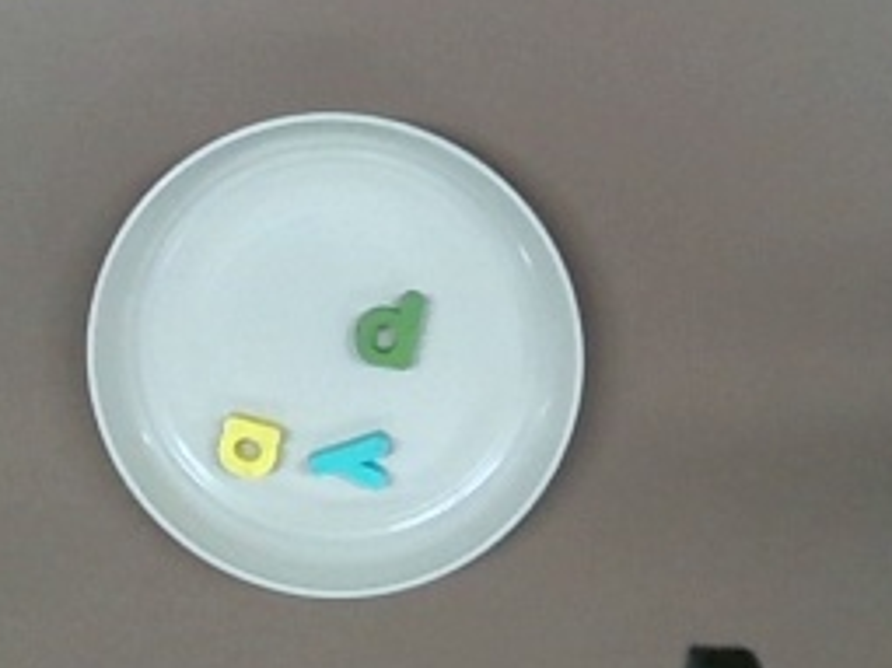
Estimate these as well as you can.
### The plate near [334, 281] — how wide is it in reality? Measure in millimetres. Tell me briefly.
The width across the plate near [334, 281] works out to 198 mm.

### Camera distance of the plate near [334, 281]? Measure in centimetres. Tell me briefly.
In camera coordinates, the plate near [334, 281] has a depth of 55.6 cm.

